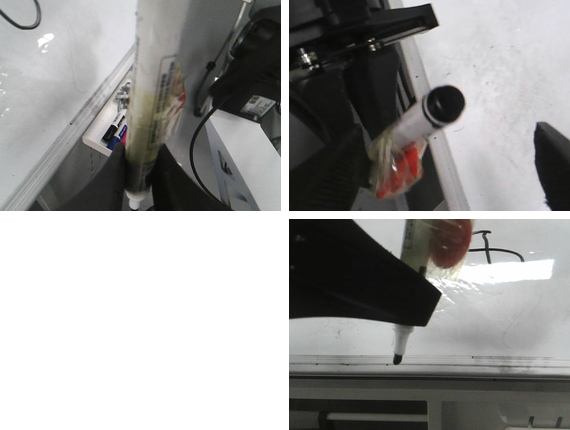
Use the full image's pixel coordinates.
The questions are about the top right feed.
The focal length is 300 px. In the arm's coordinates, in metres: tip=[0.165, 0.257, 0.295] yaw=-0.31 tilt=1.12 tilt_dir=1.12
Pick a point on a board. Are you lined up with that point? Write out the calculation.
Board: pixel (529, 14)
Where the gripper would land if it went straight down: (454, 143)
Offset right in the image ≈ 0.100 m
Offset up in the image ≈ 0.182 m
Image right, in the arm's axes = (cos(yaw), sin(yaw)) = (cos(-0.31), sin(-0.31)) = (0.952, -0.305)
Image up, in the arm's axes = (-sin(yaw), cos(yaw)) = (0.305, 0.952)
Move = offset right × image right + offset up × image up = 0.100 × (0.952, -0.305) + 0.182 × (0.305, 0.952) = (0.151, 0.143) m
New position = tip + move = (0.165, 0.257) + (0.151, 0.143) = (0.316, 0.400) m
Distance to move = √(0.151² + 0.143²) = 0.208 m
Lined up (within 0.02 m)? 0.208 ≥ 0.02, so no
